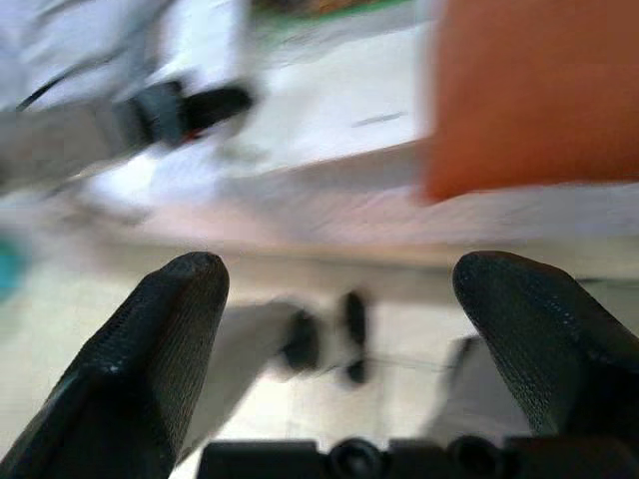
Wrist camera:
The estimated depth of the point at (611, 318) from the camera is 6.6 cm.
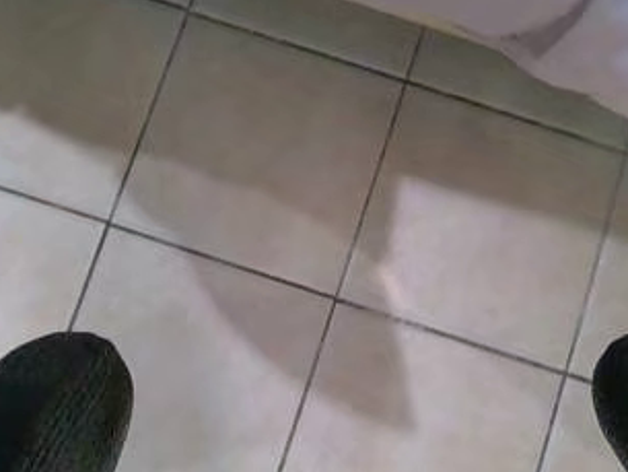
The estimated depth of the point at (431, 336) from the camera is 65.1 cm.
